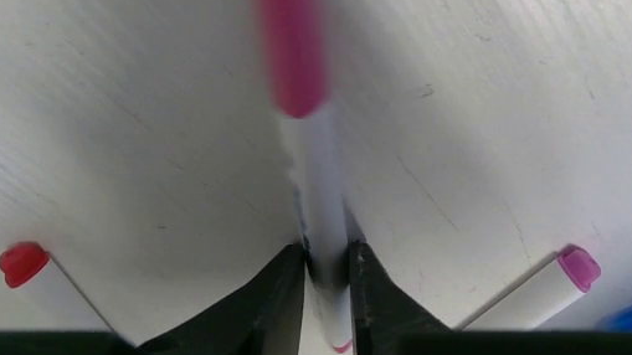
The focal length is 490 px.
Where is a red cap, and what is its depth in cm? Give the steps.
Location: (22, 261)
Edges: (11, 246), (33, 276)
Size in the image = √((33 − 11)² + (276 − 246)²) = 37 px
Real size ≈ 1.1 cm
Depth = focal length × real size ÷ size in the image = 490 × 1.1 ÷ 37 = 14.6 cm
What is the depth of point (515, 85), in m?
0.114
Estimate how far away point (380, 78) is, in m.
0.112
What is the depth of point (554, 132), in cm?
12.2
